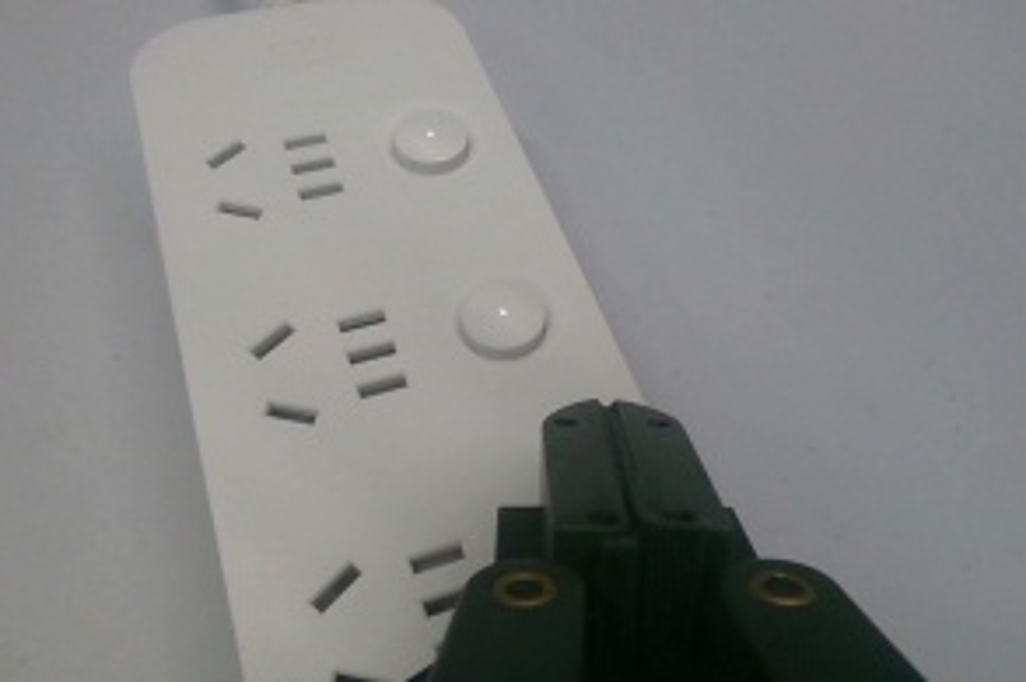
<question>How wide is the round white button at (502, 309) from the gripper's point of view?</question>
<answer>Edge to edge, the round white button at (502, 309) spans 1.4 cm.</answer>
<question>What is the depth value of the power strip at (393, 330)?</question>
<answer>Seen from the camera, the power strip at (393, 330) lies at a depth of 12.3 cm.</answer>
